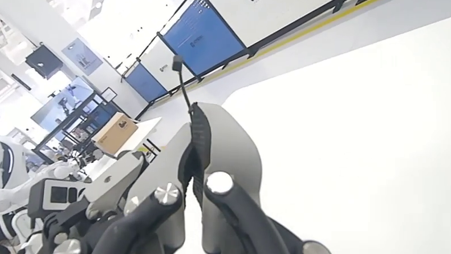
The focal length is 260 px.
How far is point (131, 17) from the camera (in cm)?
665.3
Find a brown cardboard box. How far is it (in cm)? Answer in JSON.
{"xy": [112, 136], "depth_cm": 170.1}
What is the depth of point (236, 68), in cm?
301.6
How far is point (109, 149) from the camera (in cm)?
169.5
